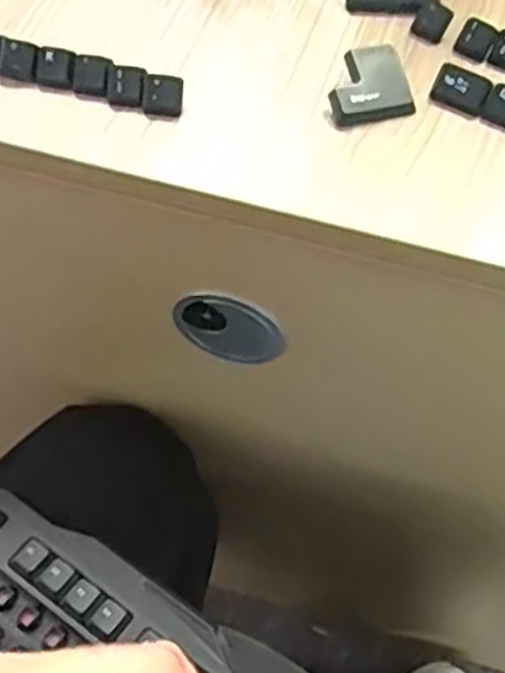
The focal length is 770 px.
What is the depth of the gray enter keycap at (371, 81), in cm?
36.9
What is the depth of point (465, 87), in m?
0.367
